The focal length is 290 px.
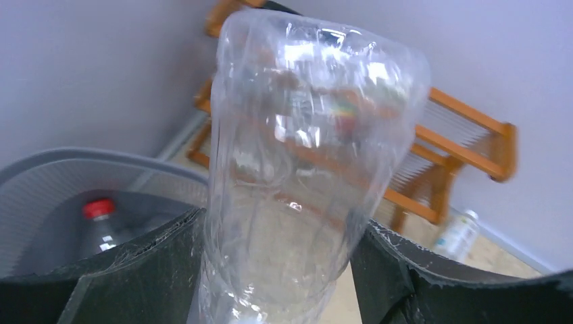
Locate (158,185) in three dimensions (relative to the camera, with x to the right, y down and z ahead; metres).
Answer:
(-0.160, 0.025, 0.352)

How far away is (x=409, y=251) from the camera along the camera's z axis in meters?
0.088

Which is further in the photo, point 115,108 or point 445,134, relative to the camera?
point 445,134

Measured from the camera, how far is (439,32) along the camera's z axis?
42.2 cm

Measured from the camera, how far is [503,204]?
64.7cm

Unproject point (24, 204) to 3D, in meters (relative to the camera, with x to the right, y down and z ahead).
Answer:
(-0.279, 0.041, 0.302)

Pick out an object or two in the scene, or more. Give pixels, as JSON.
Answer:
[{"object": "clear bottle", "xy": [311, 155]}]

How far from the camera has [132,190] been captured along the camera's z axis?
1.228ft

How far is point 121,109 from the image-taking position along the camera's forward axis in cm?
44.8

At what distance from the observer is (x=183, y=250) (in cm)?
11.2

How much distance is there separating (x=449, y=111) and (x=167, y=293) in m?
0.504

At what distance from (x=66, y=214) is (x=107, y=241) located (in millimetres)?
60

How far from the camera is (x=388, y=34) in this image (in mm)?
459

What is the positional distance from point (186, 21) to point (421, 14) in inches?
14.08

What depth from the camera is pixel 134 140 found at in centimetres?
52.7

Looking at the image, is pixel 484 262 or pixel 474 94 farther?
pixel 484 262

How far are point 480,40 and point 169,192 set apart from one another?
1.550ft

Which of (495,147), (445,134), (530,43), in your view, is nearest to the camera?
(530,43)
